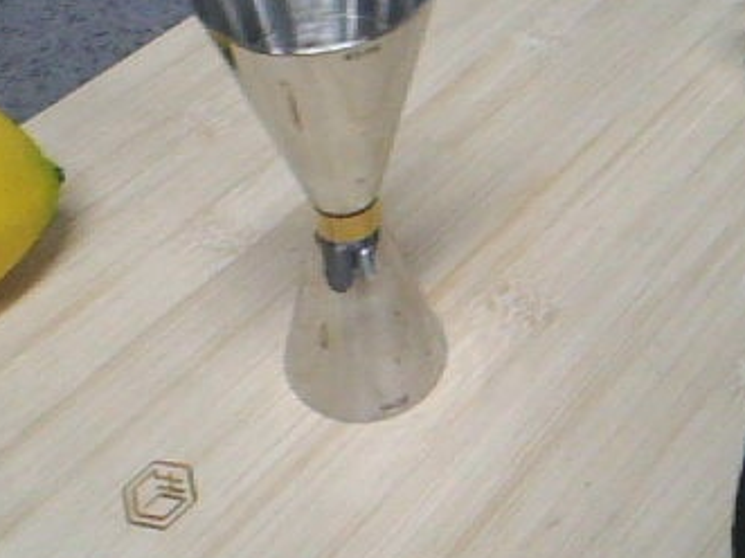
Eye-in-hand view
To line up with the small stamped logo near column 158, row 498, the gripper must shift left.
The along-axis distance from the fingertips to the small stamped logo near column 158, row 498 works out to 11.5 cm.
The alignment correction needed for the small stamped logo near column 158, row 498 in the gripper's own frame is 4.2 cm left and 9.4 cm down.
